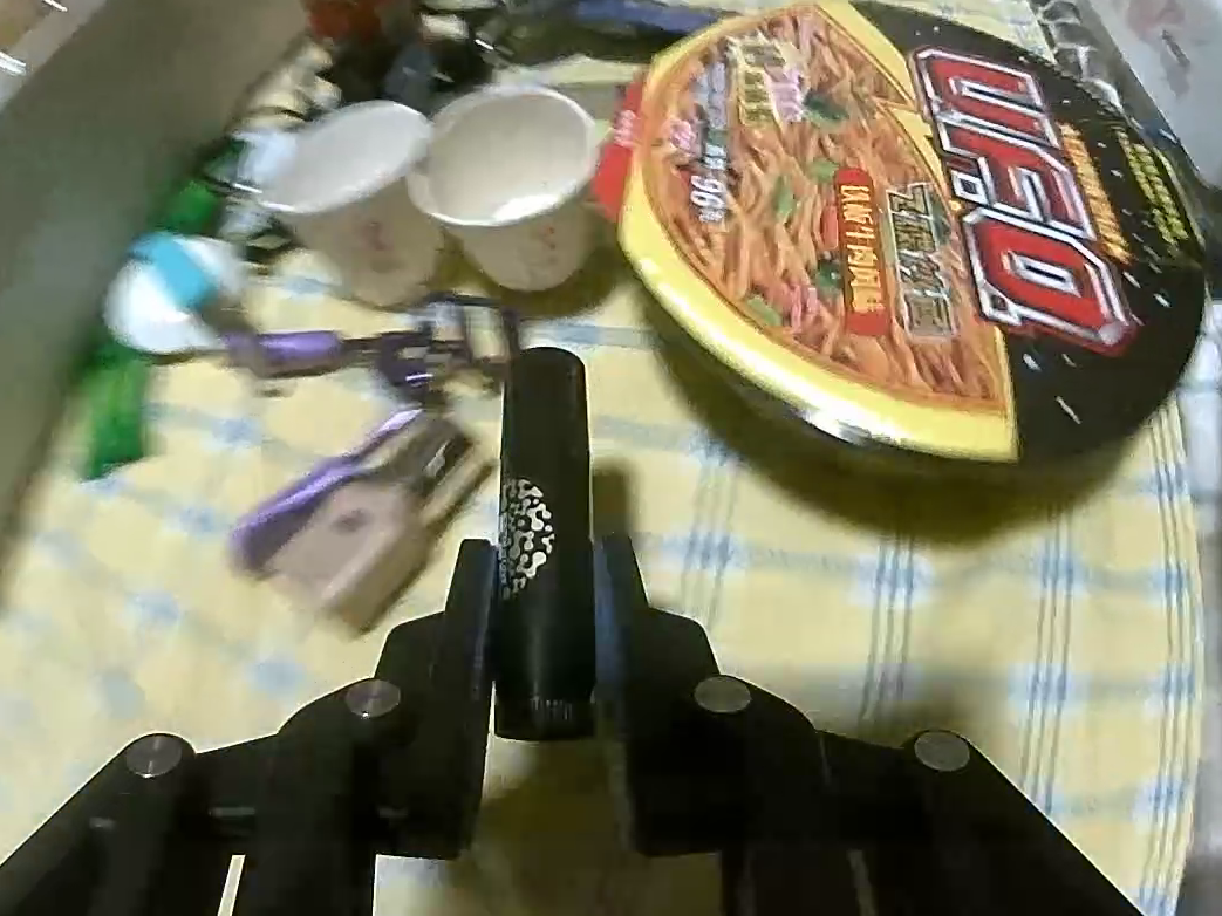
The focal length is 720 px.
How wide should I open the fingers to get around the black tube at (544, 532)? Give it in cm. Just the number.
1.7

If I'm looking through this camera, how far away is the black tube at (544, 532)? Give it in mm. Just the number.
121

